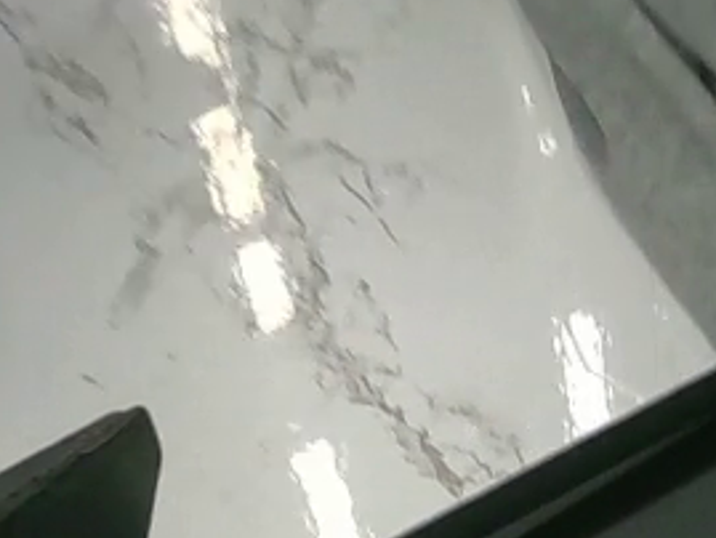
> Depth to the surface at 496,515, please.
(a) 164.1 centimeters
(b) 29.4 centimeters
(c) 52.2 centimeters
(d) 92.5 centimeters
(b)
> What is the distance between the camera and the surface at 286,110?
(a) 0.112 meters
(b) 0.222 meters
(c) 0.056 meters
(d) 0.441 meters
(b)
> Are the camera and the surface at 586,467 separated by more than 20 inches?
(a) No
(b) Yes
(a)
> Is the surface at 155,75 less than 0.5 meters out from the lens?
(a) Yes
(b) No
(a)
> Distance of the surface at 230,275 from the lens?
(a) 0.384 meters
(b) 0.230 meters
(b)
